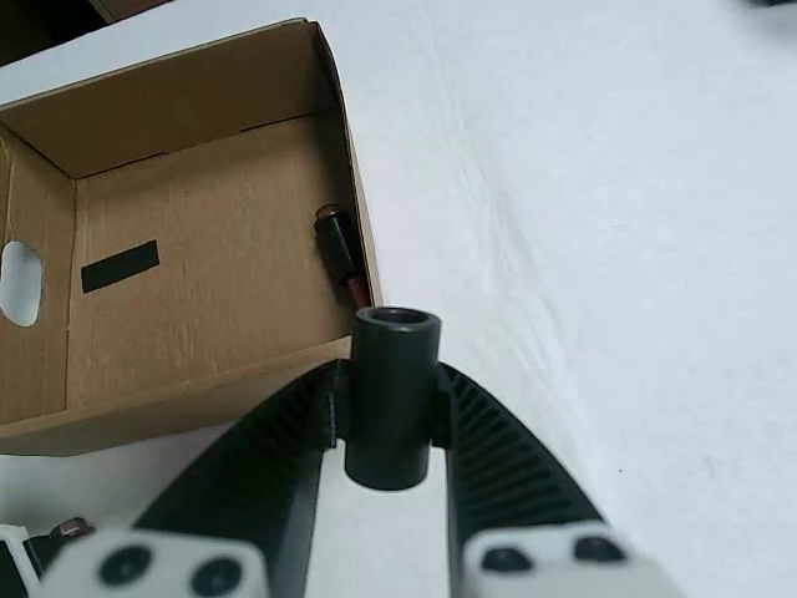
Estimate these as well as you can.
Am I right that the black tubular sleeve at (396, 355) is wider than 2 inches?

No.

